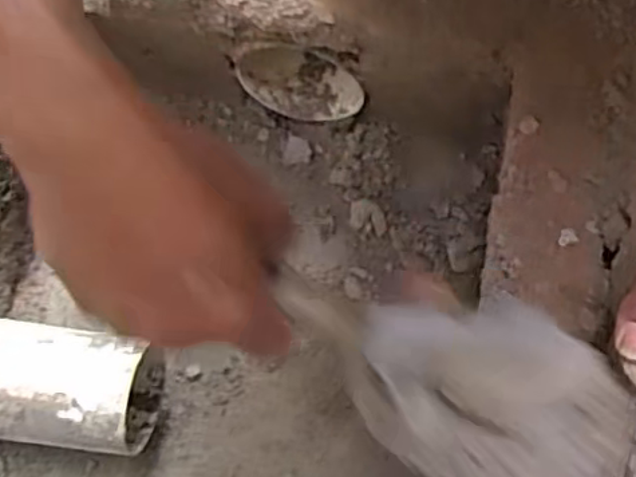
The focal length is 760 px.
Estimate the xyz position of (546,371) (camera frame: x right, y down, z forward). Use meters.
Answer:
(0.105, 0.061, 0.333)

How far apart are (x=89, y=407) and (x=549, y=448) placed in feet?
1.158

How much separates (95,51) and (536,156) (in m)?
0.330

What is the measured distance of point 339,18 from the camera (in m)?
0.587

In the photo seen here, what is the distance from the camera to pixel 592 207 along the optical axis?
500 mm

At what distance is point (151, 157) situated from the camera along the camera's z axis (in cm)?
28.4

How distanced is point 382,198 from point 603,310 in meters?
0.275

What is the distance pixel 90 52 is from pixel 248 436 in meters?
0.427

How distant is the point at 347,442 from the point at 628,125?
343 millimetres

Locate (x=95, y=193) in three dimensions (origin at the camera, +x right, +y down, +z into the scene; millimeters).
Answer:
(-79, -16, 289)

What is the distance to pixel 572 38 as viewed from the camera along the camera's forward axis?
1.799 ft

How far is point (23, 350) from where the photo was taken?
1.859 ft

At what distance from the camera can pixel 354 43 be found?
599 mm

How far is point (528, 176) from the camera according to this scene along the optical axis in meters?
0.516

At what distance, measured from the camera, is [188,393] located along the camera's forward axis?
65.7cm

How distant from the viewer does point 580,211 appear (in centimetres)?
50.1

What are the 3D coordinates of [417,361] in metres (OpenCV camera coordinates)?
(0.045, 0.055, 0.336)
